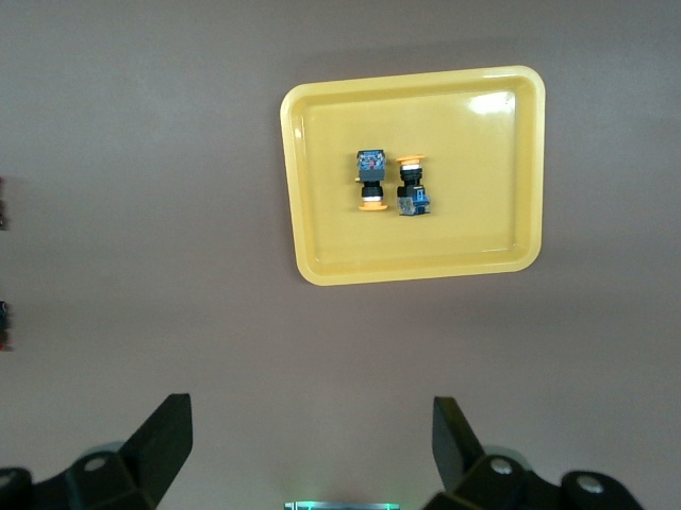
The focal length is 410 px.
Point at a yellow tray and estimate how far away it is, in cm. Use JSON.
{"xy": [474, 121], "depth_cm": 54.3}
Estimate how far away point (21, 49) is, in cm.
52.8
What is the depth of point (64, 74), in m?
0.535
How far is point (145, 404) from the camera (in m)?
0.651
